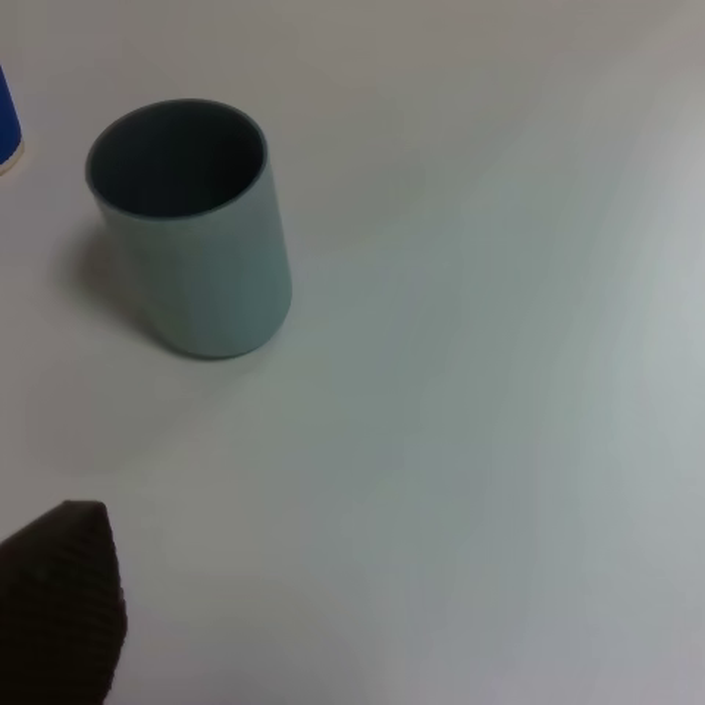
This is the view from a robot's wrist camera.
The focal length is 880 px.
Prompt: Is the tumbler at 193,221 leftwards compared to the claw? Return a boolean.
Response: True

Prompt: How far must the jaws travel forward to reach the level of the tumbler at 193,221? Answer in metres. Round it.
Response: 0.21

